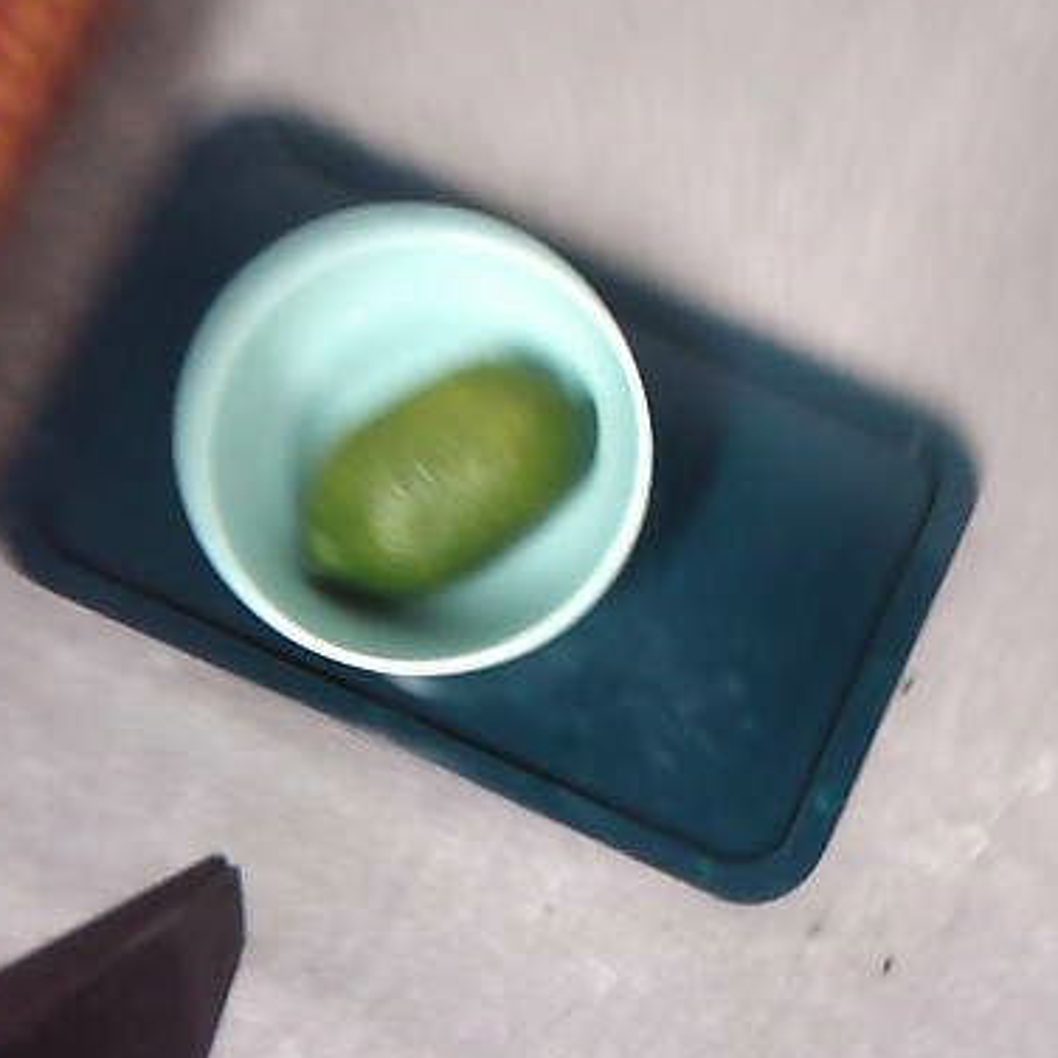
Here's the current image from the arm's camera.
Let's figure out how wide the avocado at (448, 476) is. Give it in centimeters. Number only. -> 4.8
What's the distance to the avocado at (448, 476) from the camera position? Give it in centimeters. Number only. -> 33.4
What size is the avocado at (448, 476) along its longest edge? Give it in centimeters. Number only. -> 8.5
